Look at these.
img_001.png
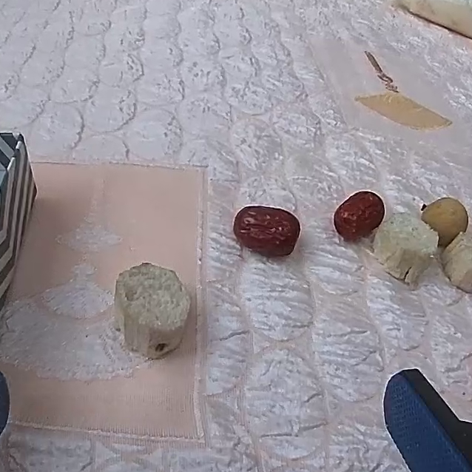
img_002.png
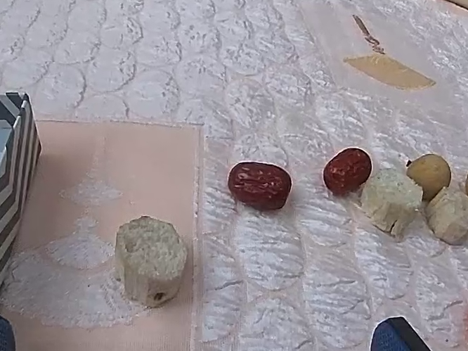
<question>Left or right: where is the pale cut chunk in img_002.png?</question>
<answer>left</answer>
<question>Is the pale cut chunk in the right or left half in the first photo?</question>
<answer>left</answer>
